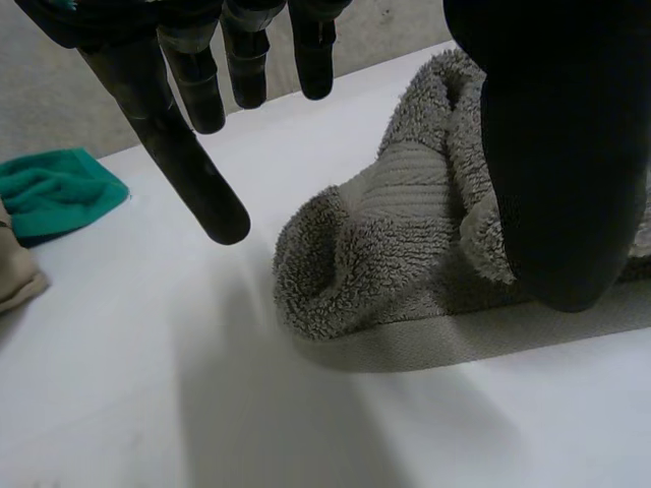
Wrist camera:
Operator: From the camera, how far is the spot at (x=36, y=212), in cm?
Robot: around 36cm
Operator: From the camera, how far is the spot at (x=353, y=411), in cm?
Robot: around 16cm
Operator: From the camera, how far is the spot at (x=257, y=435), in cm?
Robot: around 16cm
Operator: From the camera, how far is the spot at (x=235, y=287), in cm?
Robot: around 24cm
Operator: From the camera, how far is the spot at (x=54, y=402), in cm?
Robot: around 20cm
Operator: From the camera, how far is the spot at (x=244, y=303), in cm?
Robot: around 23cm
